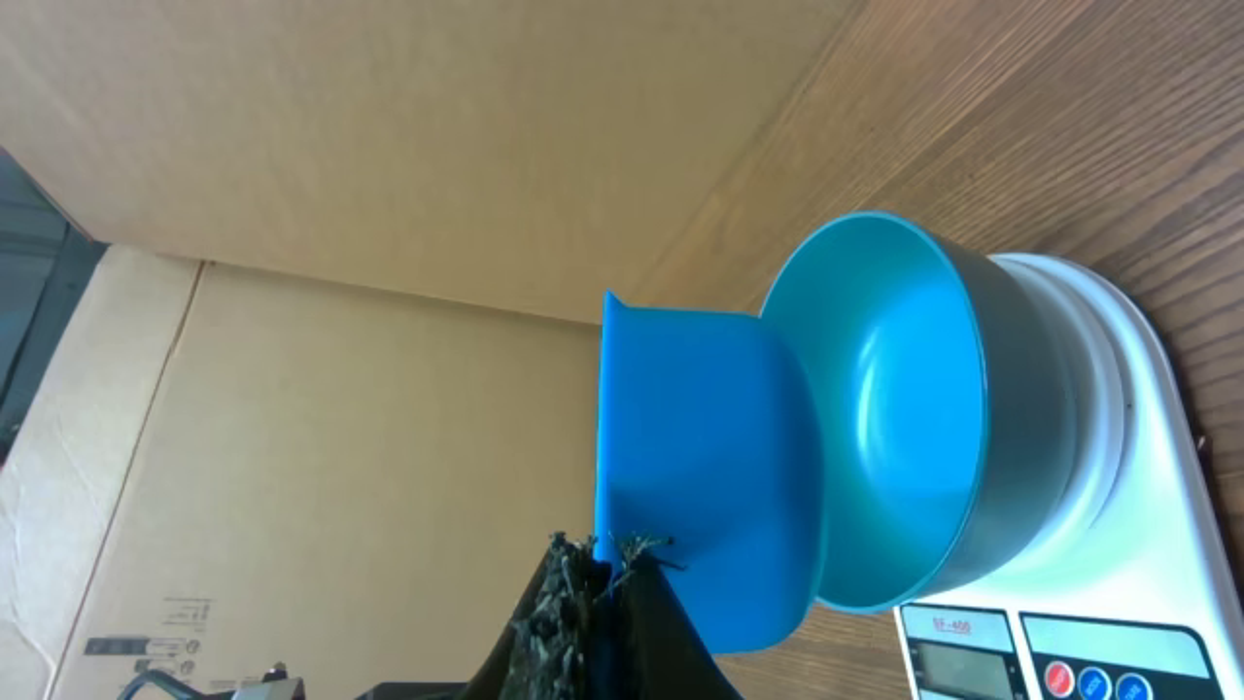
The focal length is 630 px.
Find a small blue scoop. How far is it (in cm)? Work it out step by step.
Position in the image: (710, 473)
Edge pixels: (598, 471), (820, 479)
Span in the image = √((820 − 598)² + (479 − 471)²) = 222 px
Actual span ≈ 3.8 cm
Depth = focal length × actual span ÷ span in the image = 630 × 3.8 ÷ 222 = 10.8 cm
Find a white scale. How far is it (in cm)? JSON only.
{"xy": [1103, 619], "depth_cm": 23.1}
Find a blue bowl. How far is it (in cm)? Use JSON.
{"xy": [908, 323], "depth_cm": 30.8}
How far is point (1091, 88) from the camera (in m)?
0.28
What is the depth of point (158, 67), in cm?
53.8
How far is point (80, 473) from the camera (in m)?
0.75
